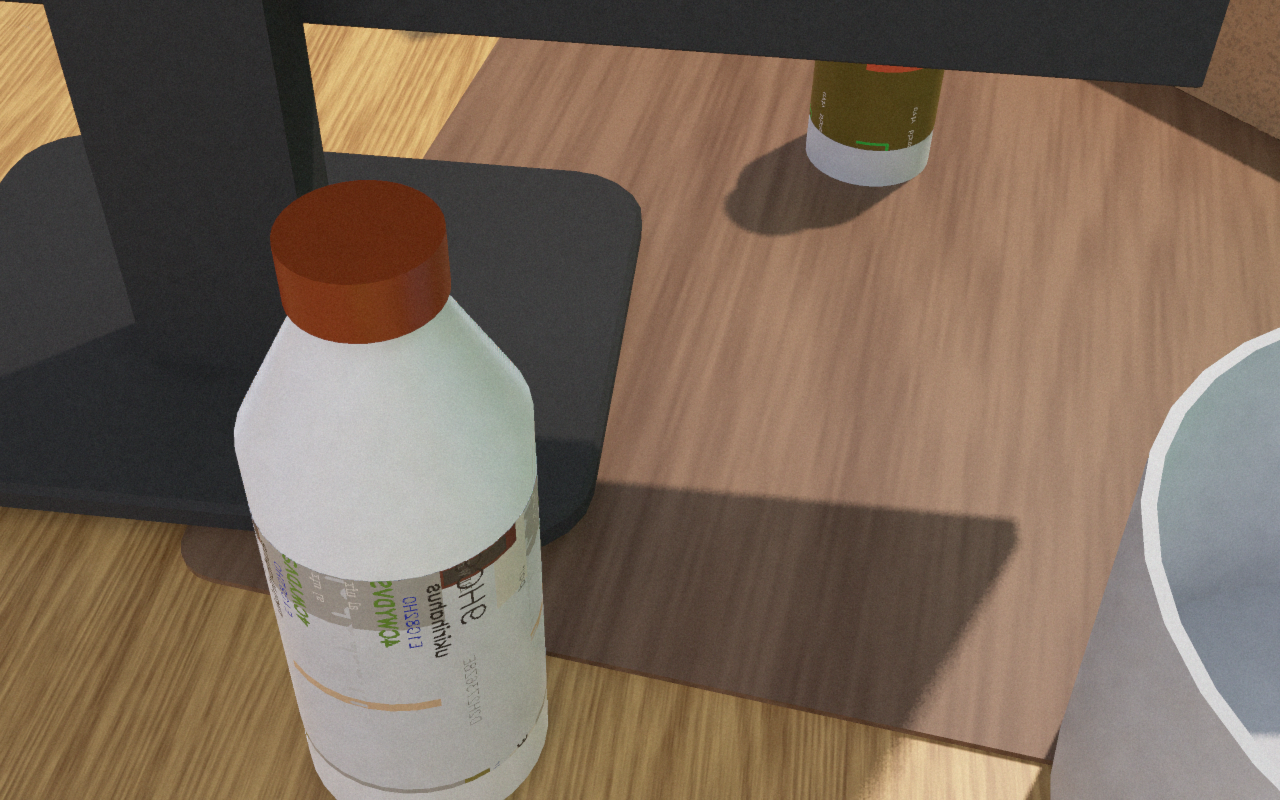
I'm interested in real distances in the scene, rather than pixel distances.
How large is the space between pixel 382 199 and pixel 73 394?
203mm

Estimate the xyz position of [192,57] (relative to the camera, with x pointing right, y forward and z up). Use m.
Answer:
(-0.110, 0.358, 0.084)

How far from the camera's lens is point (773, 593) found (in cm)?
38.4

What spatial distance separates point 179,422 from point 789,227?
0.696 feet

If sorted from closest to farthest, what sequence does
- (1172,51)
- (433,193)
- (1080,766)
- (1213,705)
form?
(1213,705) → (1080,766) → (1172,51) → (433,193)

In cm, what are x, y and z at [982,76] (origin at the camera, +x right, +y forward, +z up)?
(13.5, 57.5, 12.7)

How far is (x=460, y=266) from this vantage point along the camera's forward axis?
1.529 ft

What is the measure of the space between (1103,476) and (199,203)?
26.2cm

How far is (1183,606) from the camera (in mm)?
378

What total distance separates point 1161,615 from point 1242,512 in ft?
0.371

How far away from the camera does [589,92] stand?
56.1 cm

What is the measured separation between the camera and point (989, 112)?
55.6 cm

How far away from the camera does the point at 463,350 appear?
0.871 ft

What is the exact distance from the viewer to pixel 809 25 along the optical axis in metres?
0.362

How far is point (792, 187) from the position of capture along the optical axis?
0.518 m

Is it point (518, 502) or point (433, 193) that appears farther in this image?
point (433, 193)

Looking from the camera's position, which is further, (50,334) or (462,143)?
(462,143)
